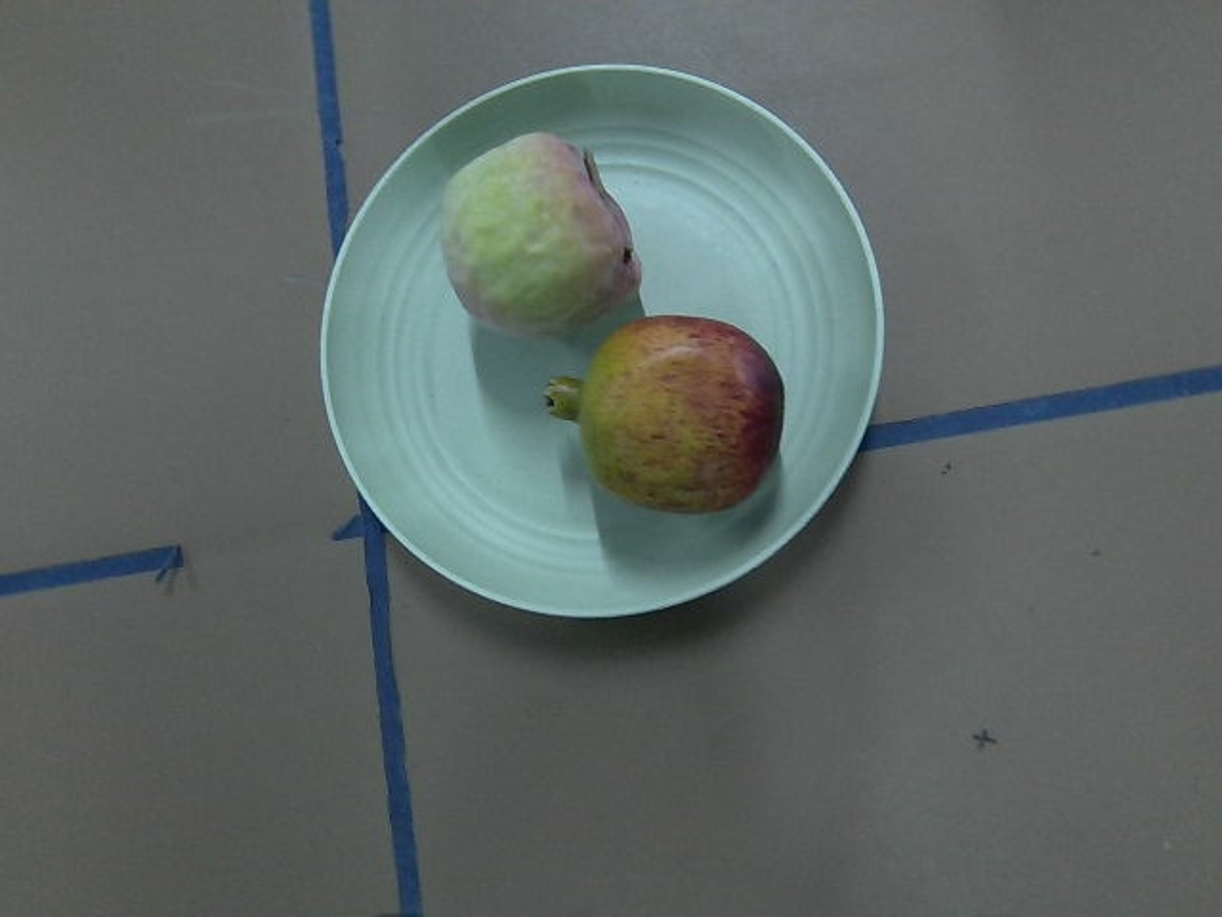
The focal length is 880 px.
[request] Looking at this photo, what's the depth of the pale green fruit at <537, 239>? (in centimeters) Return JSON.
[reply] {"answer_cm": 30.3}
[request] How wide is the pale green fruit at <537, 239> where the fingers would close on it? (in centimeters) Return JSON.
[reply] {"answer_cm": 6.6}
